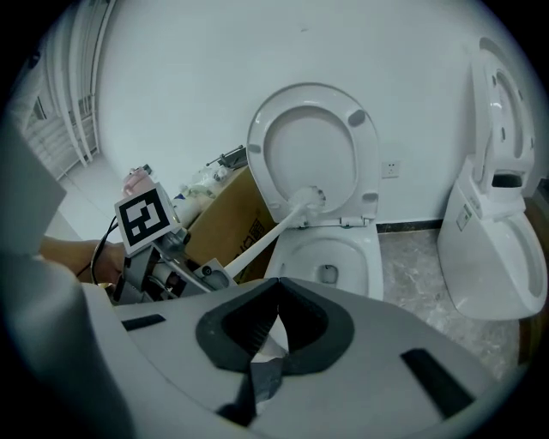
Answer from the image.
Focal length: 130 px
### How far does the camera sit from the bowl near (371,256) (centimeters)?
31.7

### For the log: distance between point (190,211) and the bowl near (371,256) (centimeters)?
54.0

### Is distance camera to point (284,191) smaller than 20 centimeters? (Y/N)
N

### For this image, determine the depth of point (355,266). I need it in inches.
15.8

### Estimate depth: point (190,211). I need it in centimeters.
33.5

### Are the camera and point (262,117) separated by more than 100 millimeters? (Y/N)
Y

